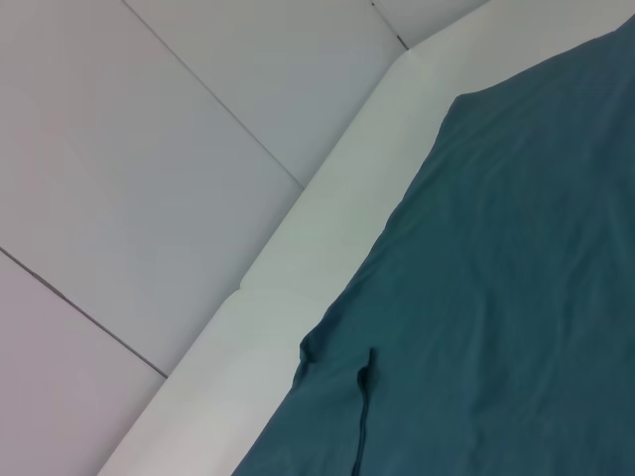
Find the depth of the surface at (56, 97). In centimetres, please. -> Looks like 81.6 centimetres.
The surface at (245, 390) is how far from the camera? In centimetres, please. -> Approximately 64.9 centimetres.
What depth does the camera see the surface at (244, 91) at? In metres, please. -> About 0.984 metres from the camera.
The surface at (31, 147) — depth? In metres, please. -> Somewhere near 0.795 metres.
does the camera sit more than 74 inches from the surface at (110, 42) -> nope
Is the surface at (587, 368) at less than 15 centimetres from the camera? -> nope
